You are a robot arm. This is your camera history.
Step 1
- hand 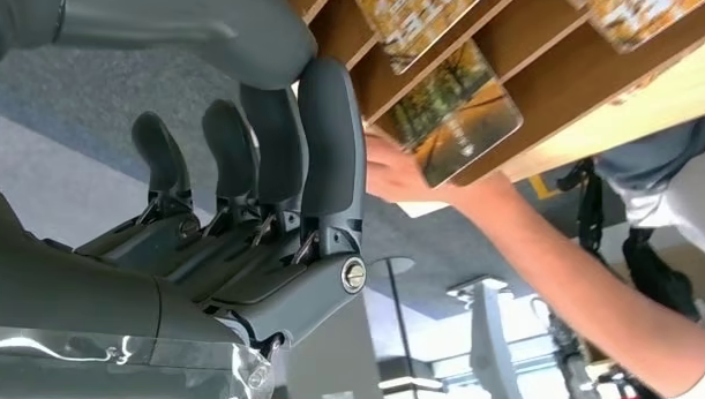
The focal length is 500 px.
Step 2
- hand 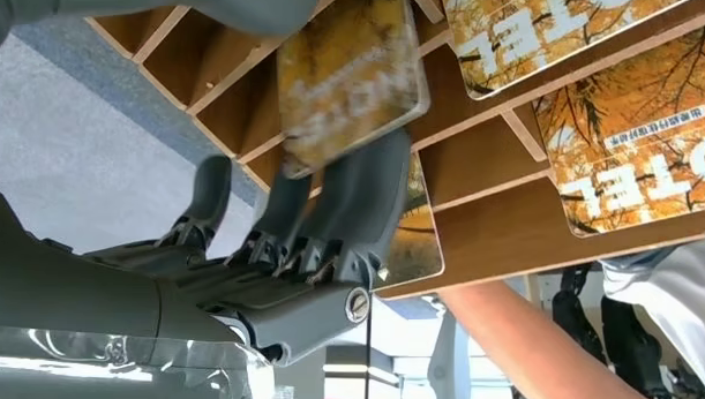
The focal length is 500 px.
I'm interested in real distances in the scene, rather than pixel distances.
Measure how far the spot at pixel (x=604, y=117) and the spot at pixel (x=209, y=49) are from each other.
135 millimetres
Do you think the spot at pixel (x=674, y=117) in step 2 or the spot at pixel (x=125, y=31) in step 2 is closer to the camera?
the spot at pixel (x=674, y=117) in step 2
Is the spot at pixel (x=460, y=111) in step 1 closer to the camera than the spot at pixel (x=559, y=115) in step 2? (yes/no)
no
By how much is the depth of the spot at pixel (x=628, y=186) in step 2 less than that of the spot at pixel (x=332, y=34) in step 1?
86 millimetres
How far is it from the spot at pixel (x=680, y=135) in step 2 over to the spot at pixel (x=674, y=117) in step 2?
5 millimetres
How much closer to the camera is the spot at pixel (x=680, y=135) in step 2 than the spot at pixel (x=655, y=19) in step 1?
38 millimetres
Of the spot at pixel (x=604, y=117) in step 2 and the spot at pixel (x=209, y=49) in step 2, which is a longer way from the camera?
the spot at pixel (x=209, y=49) in step 2
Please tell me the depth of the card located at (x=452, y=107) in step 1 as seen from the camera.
222 millimetres
